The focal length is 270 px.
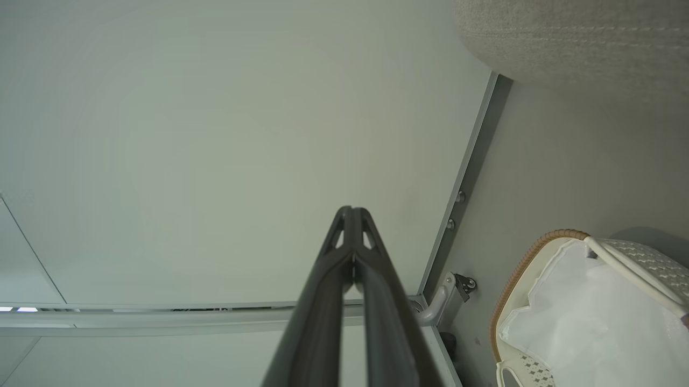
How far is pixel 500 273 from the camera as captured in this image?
65.6cm

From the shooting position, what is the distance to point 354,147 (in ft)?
2.132

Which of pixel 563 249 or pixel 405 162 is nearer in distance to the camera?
pixel 563 249

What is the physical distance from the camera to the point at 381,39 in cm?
54.1

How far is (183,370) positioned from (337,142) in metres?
0.691

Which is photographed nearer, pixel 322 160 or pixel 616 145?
pixel 616 145

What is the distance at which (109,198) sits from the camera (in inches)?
24.58

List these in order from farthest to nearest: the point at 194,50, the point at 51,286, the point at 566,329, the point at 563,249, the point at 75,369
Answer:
1. the point at 51,286
2. the point at 75,369
3. the point at 194,50
4. the point at 566,329
5. the point at 563,249

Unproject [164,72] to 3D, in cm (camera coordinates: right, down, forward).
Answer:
(-36.3, -24.2, 51.9)

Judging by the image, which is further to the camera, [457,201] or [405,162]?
[457,201]

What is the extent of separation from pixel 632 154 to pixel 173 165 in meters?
0.870

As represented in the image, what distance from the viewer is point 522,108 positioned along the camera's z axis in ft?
1.969

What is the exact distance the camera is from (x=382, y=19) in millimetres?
523

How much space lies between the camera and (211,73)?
1.747 ft

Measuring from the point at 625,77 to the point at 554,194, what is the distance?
443 millimetres

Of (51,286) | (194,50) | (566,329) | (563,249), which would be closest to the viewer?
(563,249)

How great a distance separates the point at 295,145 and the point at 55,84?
49.8 cm

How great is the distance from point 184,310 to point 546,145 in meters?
1.089

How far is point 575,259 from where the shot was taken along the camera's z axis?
14.86 inches

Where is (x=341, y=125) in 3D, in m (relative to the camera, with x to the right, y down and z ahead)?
(-0.007, -0.157, 0.619)

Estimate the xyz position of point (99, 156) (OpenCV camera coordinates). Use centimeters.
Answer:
(-55.4, -8.2, 57.5)

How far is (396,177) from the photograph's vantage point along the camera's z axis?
0.704 m

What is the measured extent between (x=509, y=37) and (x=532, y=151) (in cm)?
44.2
